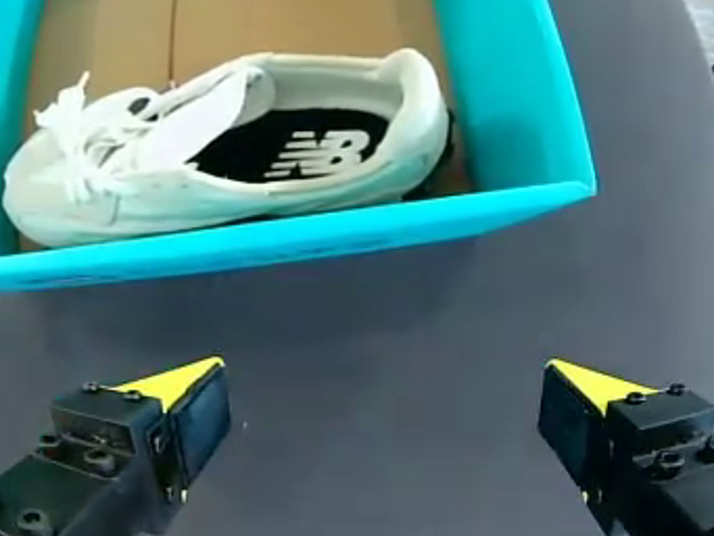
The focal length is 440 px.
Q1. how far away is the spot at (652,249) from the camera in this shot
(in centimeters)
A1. around 30.9 centimeters

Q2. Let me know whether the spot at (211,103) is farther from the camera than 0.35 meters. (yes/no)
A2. no

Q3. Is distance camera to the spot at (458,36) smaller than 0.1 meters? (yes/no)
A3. no

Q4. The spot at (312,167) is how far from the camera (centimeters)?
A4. around 24.6 centimeters

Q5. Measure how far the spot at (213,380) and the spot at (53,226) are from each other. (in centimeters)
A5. around 19.1 centimeters

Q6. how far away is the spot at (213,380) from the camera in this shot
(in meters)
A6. around 0.104 meters

